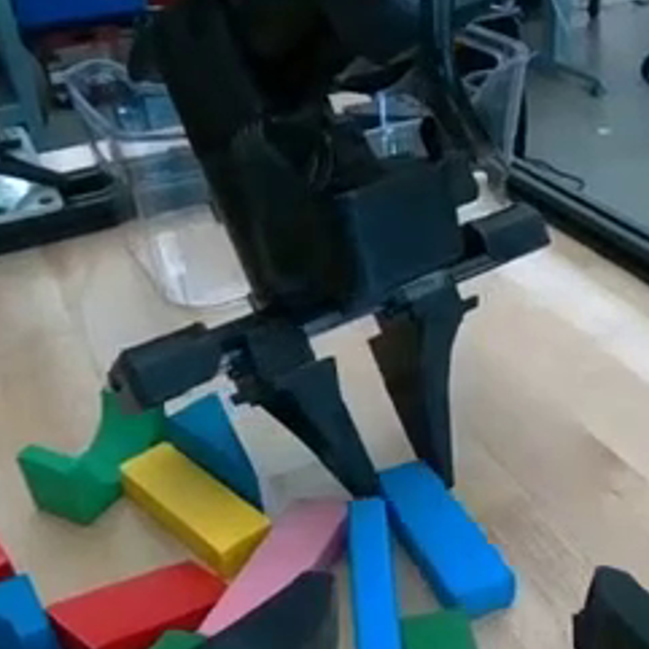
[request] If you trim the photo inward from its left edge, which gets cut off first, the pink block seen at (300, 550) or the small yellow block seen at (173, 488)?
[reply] the small yellow block
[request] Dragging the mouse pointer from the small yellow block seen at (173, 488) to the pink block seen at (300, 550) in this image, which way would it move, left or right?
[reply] right
